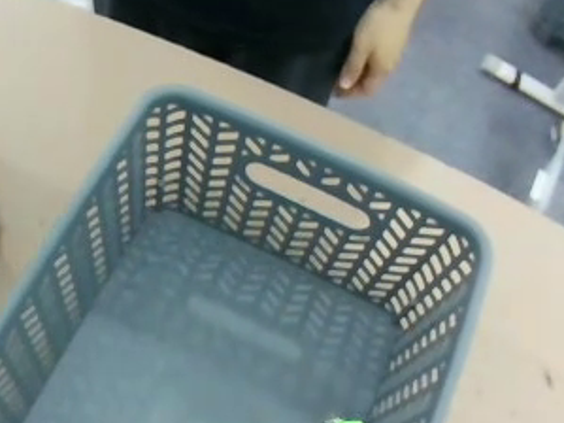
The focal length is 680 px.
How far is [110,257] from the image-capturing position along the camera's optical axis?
17.34 inches

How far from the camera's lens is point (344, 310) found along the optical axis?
483 mm

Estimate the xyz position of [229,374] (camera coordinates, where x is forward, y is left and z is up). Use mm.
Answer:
(442, 33, -107)

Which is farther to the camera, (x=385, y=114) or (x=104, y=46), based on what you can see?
(x=385, y=114)

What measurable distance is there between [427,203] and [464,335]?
8.0cm

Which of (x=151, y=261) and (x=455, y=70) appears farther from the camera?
(x=455, y=70)

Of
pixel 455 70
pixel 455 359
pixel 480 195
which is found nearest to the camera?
pixel 455 359

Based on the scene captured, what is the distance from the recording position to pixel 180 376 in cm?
43.5

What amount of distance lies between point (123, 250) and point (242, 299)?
0.089 metres

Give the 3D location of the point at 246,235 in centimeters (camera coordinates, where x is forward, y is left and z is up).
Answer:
(48.7, 2.5, -1.7)

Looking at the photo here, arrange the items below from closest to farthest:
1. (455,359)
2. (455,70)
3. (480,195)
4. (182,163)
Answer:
(455,359) < (182,163) < (480,195) < (455,70)

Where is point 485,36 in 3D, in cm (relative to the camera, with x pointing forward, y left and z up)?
(205.1, -64.8, 54.5)

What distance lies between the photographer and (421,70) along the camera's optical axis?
190.2 cm

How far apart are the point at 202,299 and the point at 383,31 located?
0.412m

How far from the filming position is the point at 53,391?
411 millimetres

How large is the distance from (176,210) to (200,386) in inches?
5.16

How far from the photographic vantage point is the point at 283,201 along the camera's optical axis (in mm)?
442

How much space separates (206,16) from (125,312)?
381mm

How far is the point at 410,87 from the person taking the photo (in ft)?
6.095

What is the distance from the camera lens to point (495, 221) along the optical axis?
55.7cm

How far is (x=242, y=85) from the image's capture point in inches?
22.52

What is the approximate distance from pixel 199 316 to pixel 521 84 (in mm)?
1727
